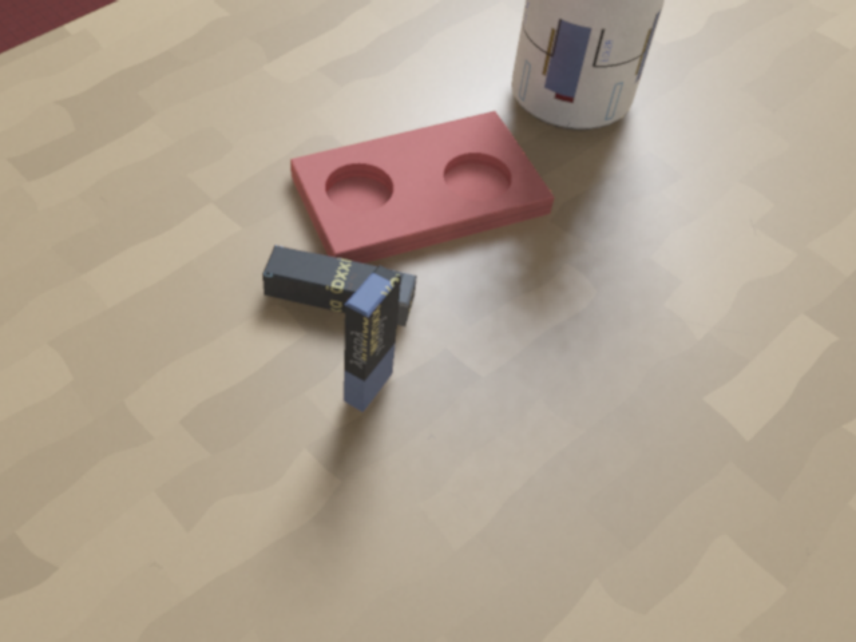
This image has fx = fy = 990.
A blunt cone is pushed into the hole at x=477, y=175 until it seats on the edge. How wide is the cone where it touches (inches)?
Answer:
1
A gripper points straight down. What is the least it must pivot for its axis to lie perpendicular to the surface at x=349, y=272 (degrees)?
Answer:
0
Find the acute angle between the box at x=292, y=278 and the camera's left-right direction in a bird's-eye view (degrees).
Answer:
12
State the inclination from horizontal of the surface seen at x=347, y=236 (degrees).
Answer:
0
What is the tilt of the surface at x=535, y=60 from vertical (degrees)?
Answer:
0
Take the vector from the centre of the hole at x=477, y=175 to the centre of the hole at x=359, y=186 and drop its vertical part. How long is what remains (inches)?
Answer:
2
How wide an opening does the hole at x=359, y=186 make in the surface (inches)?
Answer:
1
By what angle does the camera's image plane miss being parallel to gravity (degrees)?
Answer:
52
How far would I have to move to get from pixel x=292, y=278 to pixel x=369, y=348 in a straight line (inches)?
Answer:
2
